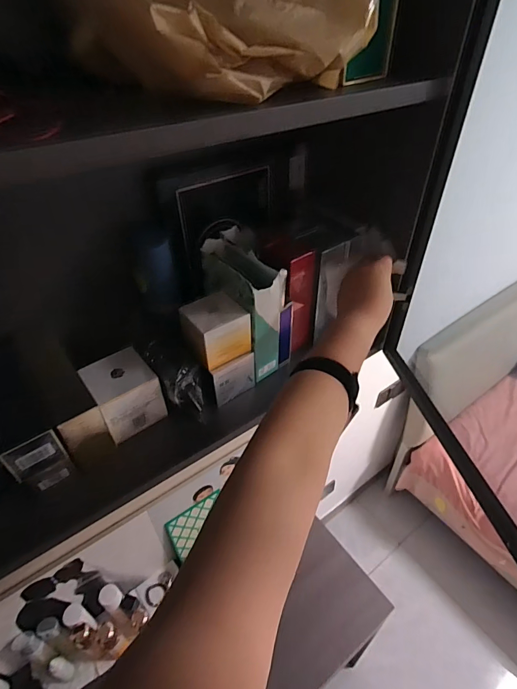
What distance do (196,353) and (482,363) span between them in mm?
1805

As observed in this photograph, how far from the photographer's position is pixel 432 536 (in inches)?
74.14

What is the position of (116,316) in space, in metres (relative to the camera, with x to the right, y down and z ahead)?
(-0.210, -0.042, 0.568)

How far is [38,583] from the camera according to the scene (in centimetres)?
86.3

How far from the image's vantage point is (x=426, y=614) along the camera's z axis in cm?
175.3

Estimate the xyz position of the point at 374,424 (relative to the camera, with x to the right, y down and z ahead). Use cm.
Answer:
(55.5, 38.3, 183.7)

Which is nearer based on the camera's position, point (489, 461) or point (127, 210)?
point (127, 210)

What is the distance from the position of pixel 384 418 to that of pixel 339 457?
0.30 m

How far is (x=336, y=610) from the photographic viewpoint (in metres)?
1.08

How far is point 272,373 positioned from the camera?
1.943 feet

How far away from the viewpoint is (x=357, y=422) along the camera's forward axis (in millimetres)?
1799

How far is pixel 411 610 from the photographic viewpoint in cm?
175.6

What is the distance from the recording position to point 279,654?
0.99m

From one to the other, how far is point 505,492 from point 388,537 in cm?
80.6

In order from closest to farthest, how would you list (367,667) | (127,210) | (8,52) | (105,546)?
(8,52) < (127,210) < (105,546) < (367,667)

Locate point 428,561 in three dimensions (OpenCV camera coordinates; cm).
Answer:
(81.2, 103.8, 183.3)

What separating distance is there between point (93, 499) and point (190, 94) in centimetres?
46.7

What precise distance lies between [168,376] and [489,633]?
2.07 m

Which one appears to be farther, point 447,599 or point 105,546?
point 447,599

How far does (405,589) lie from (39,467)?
1946 mm

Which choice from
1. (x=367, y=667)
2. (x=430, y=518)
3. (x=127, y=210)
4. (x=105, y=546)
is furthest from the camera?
(x=430, y=518)

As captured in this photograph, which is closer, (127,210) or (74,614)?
(127,210)

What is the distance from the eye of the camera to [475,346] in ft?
5.86
